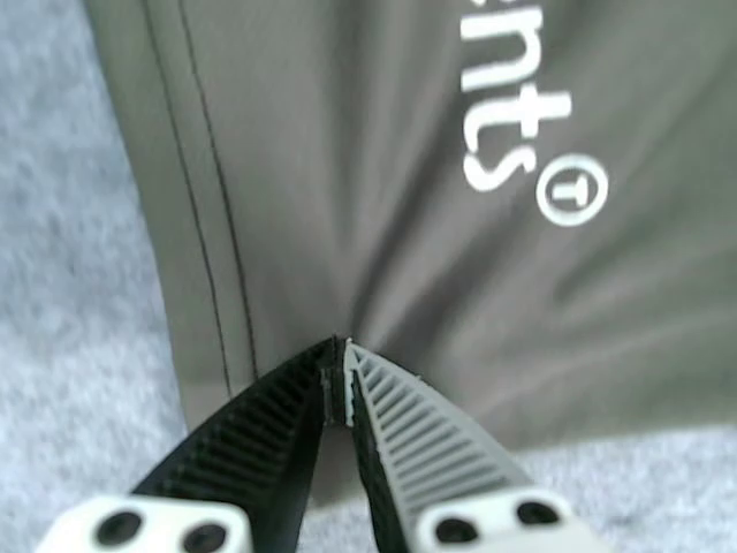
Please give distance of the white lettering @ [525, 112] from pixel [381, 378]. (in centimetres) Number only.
7
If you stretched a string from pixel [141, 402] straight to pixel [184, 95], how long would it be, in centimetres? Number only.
8
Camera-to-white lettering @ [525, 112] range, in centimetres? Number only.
12
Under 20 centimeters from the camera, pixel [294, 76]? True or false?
true
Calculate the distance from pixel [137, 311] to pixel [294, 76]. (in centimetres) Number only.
7
